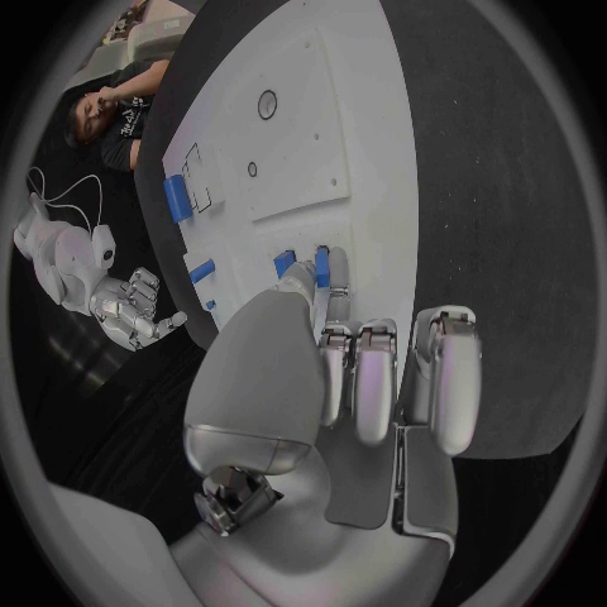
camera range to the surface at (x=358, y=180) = 11.0 centimetres
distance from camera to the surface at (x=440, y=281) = 11.2 centimetres
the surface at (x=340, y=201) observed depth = 12.4 centimetres
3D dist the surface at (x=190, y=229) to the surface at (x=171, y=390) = 98.2 centimetres
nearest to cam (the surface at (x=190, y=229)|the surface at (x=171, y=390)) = The surface at (x=190, y=229)
